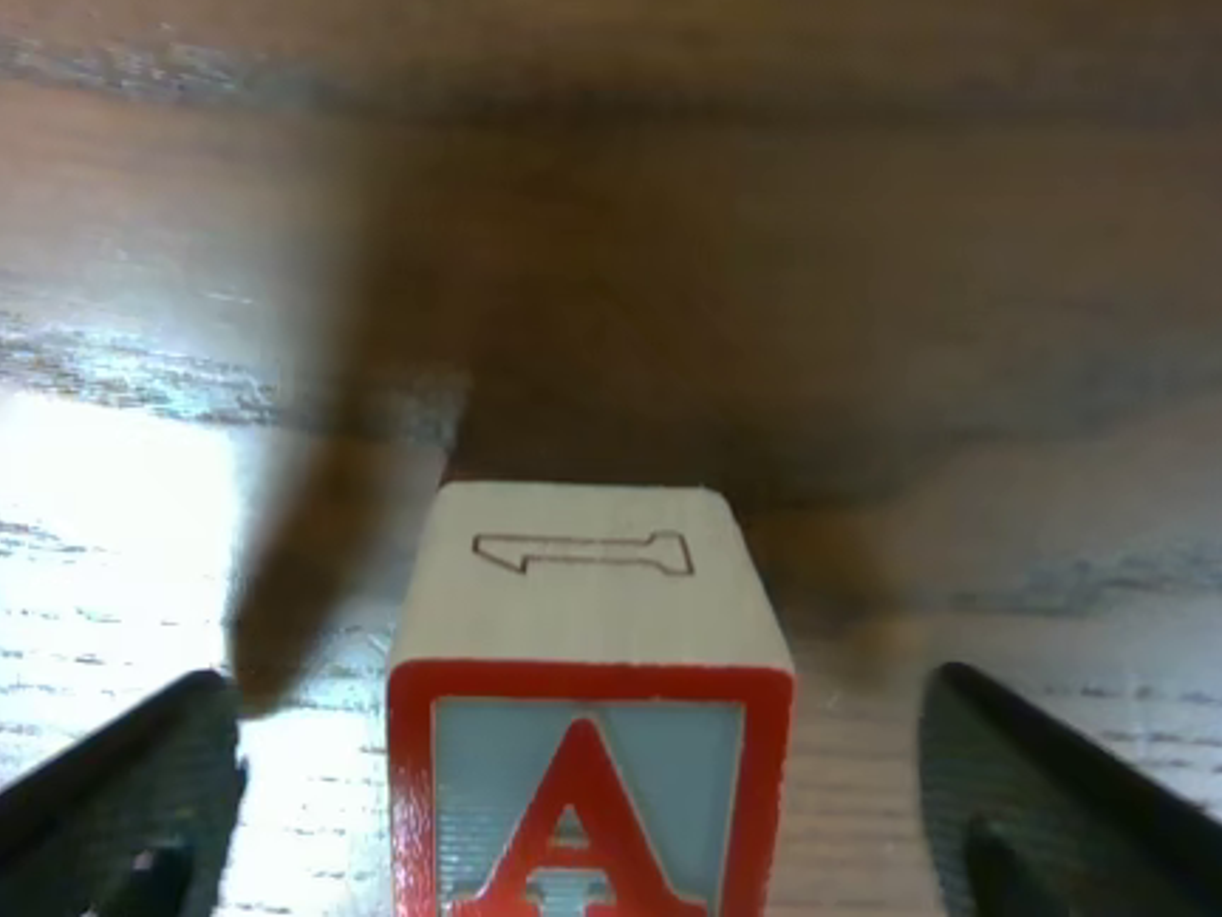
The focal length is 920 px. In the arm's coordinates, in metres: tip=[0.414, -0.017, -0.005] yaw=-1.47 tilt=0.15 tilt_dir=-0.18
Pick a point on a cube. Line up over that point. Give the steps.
Cube: pixel (592, 745)
Where the gripper would land: (558, 699)
Error right in the image: about 0.001 m
Error up in the image: about 0.018 m (measured parallel to the ground, though from here the point appears below the landing spot)
Image right, in the arm's axes = (cos(yaw), sin(yaw)) = (cos(-1.47), sin(-1.47)) = (0.101, -0.995)
Image up, in the arm's axes = (-sin(yaw), cos(yaw)) = (0.995, 0.101)
Move = error right * image right + error up * image up = 0.001 * (0.101, -0.995) + 0.018 * (0.995, 0.101) = (0.018, 0.001) m
Target = tip + move = (0.414, -0.017) + (0.018, 0.001) = (0.432, -0.016) m
Length of the move = sqrt(0.018^2 + 0.001^2) = 0.018 m
Lined up before moving (within 0.02 m)? 0.018 < 0.02, so yes
